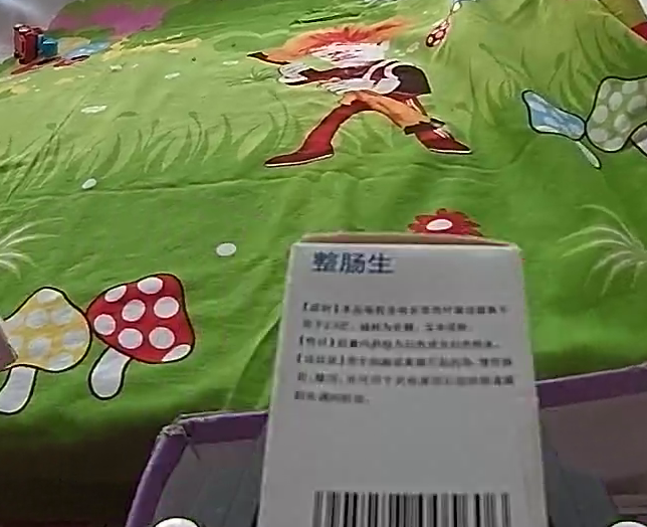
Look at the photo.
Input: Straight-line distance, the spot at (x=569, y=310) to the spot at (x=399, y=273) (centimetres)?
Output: My estimate is 17.1 centimetres.
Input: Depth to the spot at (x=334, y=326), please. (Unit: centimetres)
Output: Depth: 9.6 centimetres.
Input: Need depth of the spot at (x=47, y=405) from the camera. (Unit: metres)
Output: Close to 0.235 metres.
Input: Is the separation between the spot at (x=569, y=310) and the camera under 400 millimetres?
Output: Yes.
